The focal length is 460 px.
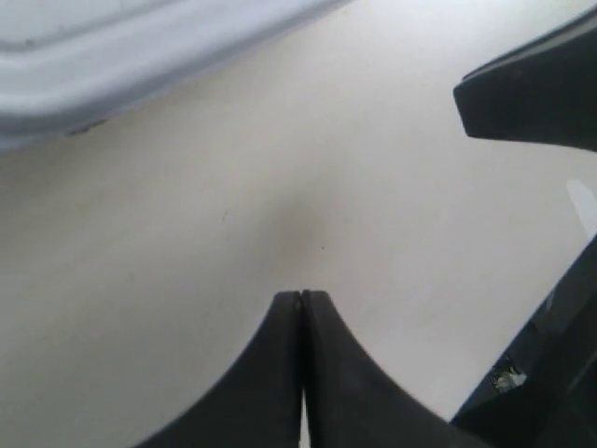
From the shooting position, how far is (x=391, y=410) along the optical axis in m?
0.07

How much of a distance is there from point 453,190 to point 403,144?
1.54 inches

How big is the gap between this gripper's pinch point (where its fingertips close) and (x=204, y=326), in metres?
0.07

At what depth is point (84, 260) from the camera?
15.2cm

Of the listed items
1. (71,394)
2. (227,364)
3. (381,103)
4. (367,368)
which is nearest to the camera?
(367,368)

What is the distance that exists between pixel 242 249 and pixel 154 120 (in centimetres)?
5.8

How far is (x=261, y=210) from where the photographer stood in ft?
0.60

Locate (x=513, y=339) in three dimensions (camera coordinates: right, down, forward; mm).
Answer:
(117, 74, 251)

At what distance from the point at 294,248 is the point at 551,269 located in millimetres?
169

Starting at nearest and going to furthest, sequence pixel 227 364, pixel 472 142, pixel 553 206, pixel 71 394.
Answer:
1. pixel 71 394
2. pixel 227 364
3. pixel 472 142
4. pixel 553 206

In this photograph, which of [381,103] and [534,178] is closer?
[381,103]

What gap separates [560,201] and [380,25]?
15.4 cm

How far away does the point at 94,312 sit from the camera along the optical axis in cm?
15.4

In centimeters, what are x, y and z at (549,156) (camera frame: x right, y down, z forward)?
(14.6, -2.7, 26.7)

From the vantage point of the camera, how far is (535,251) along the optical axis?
0.26 metres

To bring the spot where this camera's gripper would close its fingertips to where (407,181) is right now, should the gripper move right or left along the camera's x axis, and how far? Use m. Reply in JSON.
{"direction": "right", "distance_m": 0.050}

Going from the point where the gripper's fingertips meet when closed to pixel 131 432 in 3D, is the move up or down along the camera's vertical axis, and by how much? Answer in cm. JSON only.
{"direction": "down", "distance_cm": 4.7}

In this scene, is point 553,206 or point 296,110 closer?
point 296,110

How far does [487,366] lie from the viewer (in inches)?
9.55

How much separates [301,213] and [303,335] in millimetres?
97

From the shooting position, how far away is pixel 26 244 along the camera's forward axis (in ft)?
0.47

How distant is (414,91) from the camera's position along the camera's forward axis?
219mm

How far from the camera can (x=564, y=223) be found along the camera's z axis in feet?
0.90

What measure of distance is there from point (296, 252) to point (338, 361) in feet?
0.35

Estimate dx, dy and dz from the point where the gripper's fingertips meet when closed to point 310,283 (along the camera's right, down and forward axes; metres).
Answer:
(0.004, 0.002, 0.073)

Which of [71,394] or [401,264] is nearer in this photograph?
[71,394]

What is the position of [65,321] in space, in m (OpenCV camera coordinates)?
(-0.075, 0.038, 0.150)
